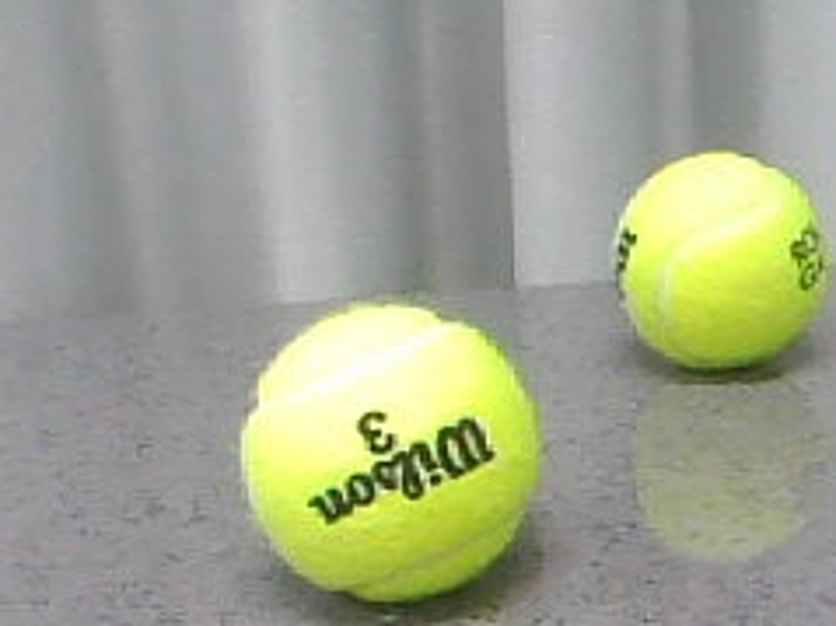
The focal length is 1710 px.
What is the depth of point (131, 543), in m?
0.45
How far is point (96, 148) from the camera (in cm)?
67.9
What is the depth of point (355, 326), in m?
0.39
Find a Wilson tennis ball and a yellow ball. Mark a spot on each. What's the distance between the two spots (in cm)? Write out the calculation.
Wilson tennis ball: pixel (718, 243), depth ≈ 51.9 cm
Yellow ball: pixel (393, 442), depth ≈ 36.8 cm
Offset across the image ≈ 10.6 cm
Depth offset = 51.9 - 36.8 = 15.1 cm
Total distance = sqrt(offset across the image^2 + depth offset^2) = sqrt(10.6^2 + 15.1^2) = 18.4 cm
